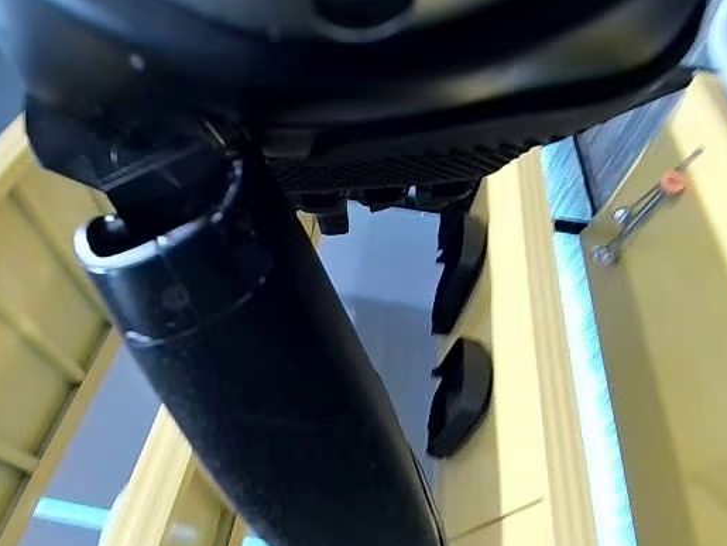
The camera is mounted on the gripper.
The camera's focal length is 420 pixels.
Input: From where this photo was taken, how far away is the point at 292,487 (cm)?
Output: 8.4 cm
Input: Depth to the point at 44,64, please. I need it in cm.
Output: 5.3 cm
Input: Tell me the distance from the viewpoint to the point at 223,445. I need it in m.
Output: 0.079 m
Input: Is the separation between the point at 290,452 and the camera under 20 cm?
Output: yep
